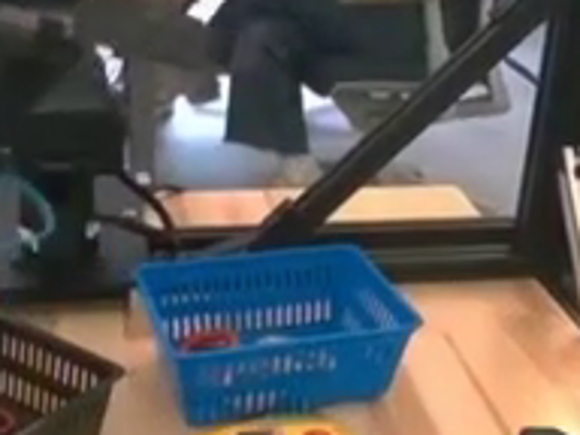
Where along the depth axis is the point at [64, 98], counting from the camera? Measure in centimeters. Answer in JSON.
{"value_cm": 63.0}

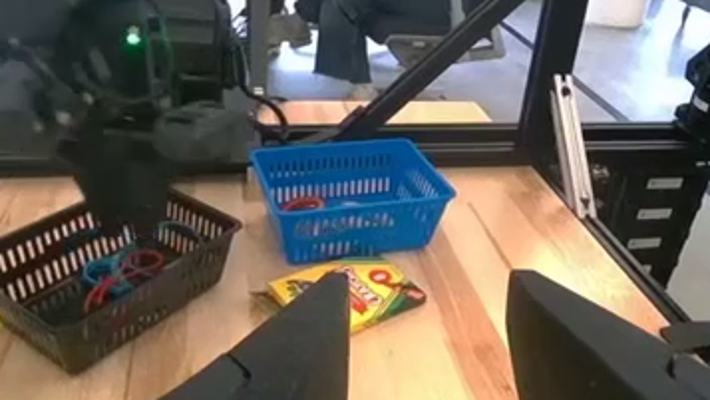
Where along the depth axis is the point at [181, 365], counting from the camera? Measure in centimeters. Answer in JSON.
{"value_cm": 42.5}

